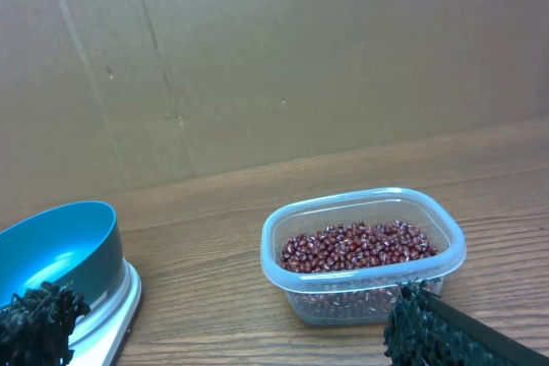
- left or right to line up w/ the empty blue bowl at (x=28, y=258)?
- Left.
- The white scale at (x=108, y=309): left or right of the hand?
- Left.
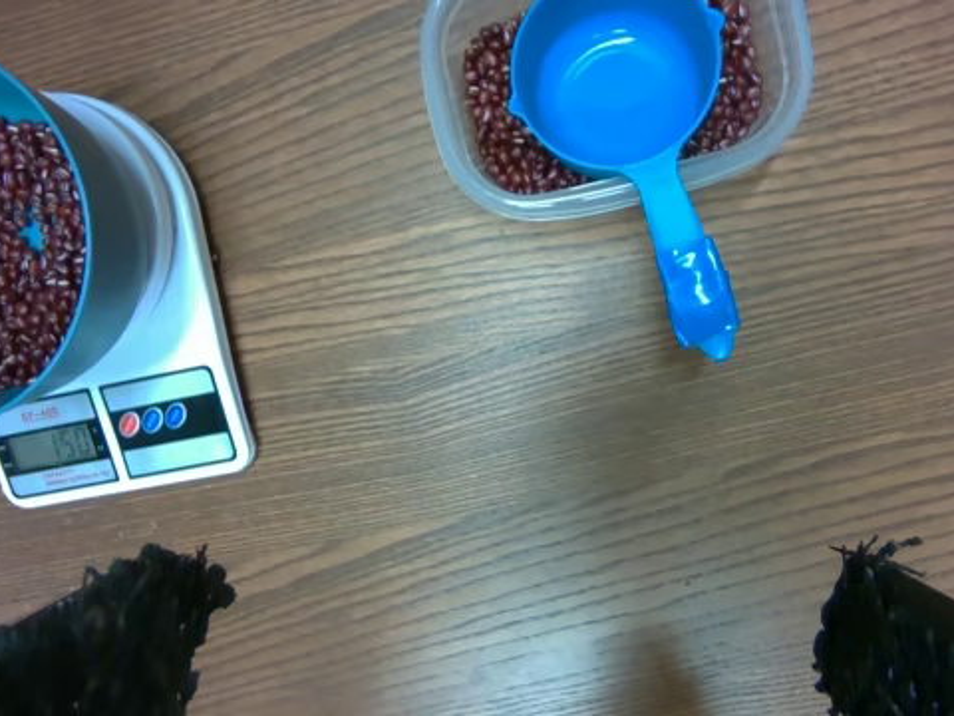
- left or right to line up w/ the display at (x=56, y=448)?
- Left.
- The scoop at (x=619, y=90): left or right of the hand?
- Right.
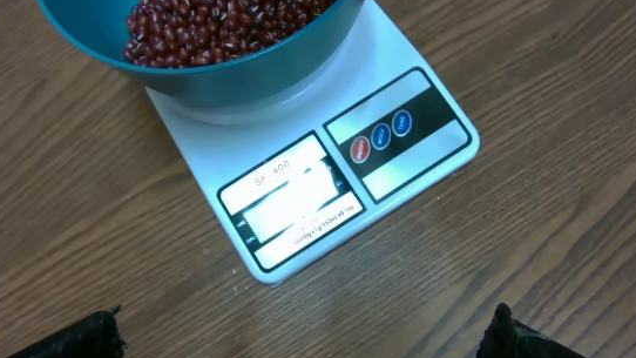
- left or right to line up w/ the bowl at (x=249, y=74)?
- Left.
